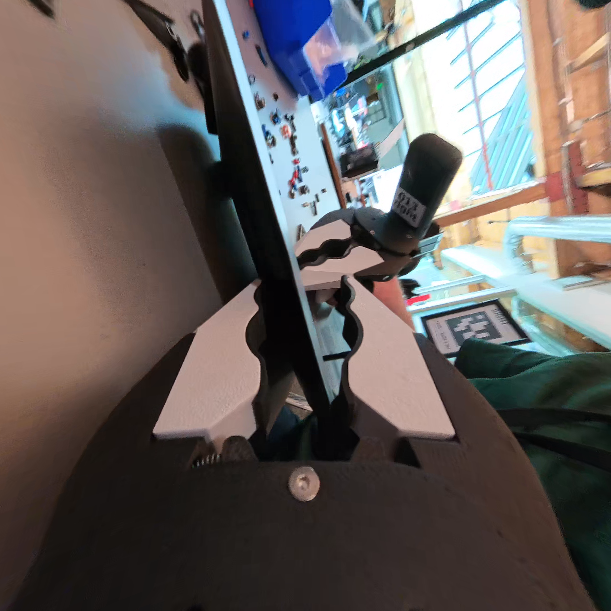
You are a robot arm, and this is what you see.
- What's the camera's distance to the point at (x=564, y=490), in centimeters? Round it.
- 19 centimeters
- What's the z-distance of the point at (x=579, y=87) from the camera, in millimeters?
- 2947 millimeters
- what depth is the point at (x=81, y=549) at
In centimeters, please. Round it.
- 4 centimeters
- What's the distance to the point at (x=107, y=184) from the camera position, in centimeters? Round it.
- 10 centimeters
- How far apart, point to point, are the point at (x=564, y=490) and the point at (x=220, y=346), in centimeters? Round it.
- 27 centimeters
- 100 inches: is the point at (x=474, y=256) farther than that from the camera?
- yes
